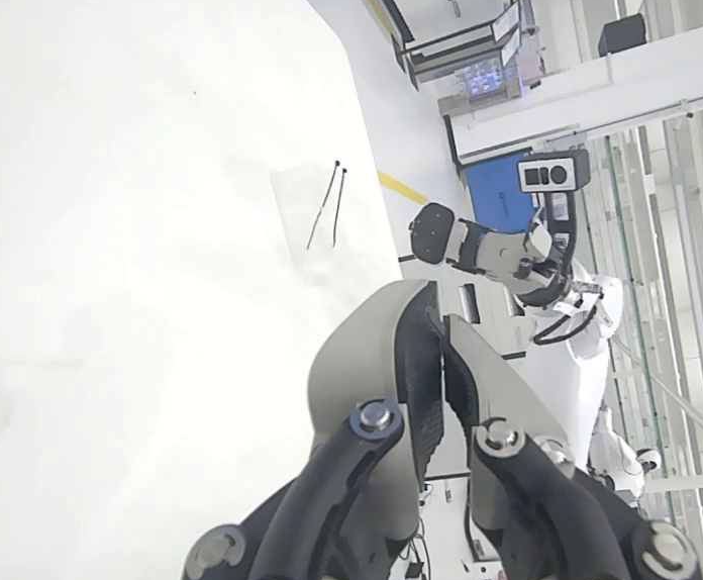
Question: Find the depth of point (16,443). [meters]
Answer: 0.222 meters

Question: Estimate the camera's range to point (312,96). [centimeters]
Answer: 59.9 centimeters

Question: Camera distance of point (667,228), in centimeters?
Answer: 399.4 centimeters

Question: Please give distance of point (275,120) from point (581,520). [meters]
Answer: 0.491 meters

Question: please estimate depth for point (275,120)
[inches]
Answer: 19.6 inches

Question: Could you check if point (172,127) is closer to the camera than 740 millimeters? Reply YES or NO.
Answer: YES

